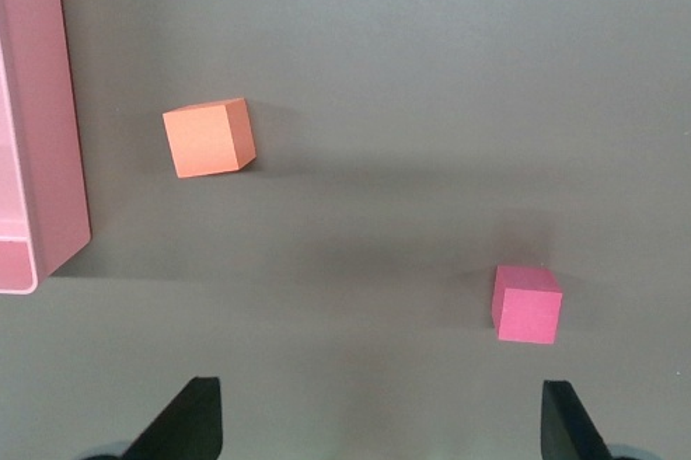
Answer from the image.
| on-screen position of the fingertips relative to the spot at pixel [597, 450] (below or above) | above |
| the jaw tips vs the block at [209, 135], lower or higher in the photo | lower |
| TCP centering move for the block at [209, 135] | 0.181 m to the left, 0.080 m up |
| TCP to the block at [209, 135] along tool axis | 0.340 m |
